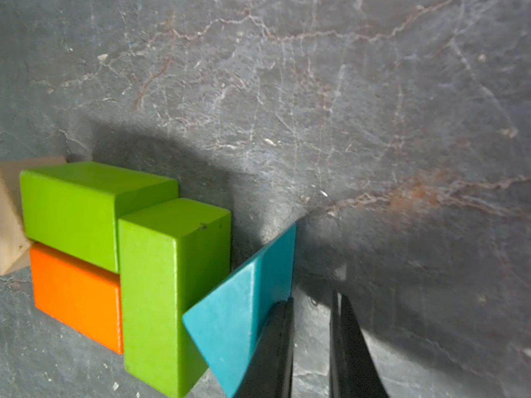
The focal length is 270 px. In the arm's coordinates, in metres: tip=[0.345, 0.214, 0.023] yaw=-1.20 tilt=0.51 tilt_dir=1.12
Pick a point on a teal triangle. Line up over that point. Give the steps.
Teal triangle: pixel (240, 312)
Where the gripper would land: (329, 303)
Gap right in the image ≈ -0.019 m
Gap up in the image ≈ 0.012 m, ignoring height (the point only appears below the landing spot because of the viewpoint)
Image right, in the arm's axes = (cos(yaw), sin(yaw)) = (cos(-1.20), sin(-1.20)) = (0.362, -0.932)
Image up, in the arm's axes = (-sin(yaw), cos(yaw)) = (0.932, 0.362)
Move = gap right · image right + gap up · image up = -0.019 · (0.362, -0.932) + 0.012 · (0.932, 0.362) = (0.004, 0.022) m
Target = tip + move = (0.345, 0.214) + (0.004, 0.022) = (0.349, 0.236) m
Length of the move = √(0.004² + 0.022²) = 0.022 m
Lined up to begin with (within 0.02 m)? 0.022 ≥ 0.02, so no
